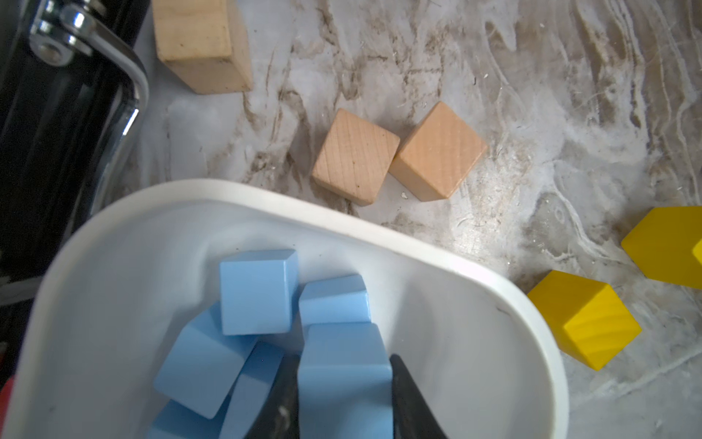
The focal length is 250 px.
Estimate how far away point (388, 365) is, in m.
0.080
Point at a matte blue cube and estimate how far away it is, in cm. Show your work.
Pixel: (206, 359)
Edge pixels: (176, 340), (238, 374)
Size in pixels = √((238 - 176)² + (374 - 340)²) = 71 px
Real size ≈ 2.9 cm
Distance from the camera = focal length × real size / size in pixels = 250 × 2.9 / 71 = 10.2 cm
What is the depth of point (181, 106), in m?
0.128
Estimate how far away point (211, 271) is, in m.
0.130
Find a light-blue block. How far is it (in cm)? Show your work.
Pixel: (344, 372)
Edge pixels: (298, 382), (391, 380)
Size in pixels = √((391 - 298)² + (382 - 380)²) = 93 px
Real size ≈ 3.0 cm
Distance from the camera = focal length × real size / size in pixels = 250 × 3.0 / 93 = 8.1 cm
